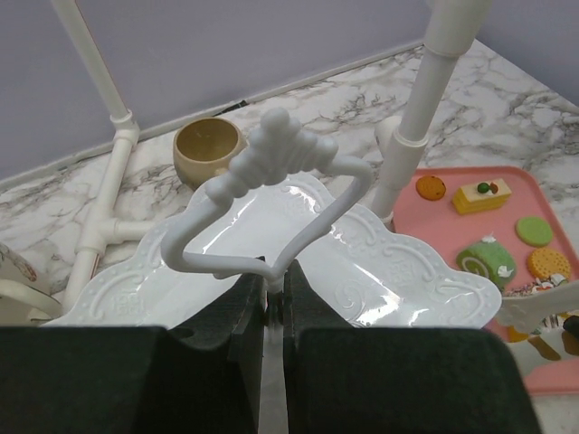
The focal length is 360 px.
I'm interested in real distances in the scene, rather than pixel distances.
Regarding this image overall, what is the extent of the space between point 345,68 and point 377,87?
8.0cm

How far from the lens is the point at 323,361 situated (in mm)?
32

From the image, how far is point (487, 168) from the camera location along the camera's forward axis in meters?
0.524

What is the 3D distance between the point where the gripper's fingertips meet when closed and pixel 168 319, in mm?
54

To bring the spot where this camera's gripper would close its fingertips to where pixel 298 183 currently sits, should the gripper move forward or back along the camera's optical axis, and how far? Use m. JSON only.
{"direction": "forward", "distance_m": 0.040}

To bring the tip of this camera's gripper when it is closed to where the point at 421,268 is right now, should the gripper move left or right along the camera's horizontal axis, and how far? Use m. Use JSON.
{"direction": "right", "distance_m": 0.067}

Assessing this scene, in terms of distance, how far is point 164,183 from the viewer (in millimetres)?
526

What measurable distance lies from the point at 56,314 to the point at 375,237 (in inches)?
14.31

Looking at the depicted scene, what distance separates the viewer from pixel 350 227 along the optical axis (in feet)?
0.584

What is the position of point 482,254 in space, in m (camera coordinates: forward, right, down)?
(0.404, 0.218, 0.038)

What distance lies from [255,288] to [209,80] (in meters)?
0.558

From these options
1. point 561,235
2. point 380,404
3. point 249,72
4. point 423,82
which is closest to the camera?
point 380,404

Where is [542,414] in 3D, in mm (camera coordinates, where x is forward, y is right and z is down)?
(357, 254, 196)

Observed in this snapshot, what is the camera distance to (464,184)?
51.7cm

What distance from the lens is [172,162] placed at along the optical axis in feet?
1.805

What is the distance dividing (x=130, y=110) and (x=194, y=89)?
0.360ft

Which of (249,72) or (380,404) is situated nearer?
(380,404)

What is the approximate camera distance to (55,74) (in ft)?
1.546

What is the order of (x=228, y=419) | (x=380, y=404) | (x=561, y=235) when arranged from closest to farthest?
(x=380, y=404) → (x=228, y=419) → (x=561, y=235)

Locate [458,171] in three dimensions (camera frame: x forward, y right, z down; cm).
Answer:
(52.6, 24.7, -7.5)

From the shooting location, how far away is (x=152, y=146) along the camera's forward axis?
57.0cm

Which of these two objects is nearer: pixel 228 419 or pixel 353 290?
pixel 228 419

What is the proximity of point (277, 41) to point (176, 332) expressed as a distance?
2.015 feet

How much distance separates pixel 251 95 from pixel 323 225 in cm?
58.9

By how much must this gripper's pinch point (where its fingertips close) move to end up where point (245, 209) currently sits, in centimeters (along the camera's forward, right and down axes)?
(3.5, -1.8, -2.5)

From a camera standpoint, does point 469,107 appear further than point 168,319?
Yes

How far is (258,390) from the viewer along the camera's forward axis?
10.4 cm
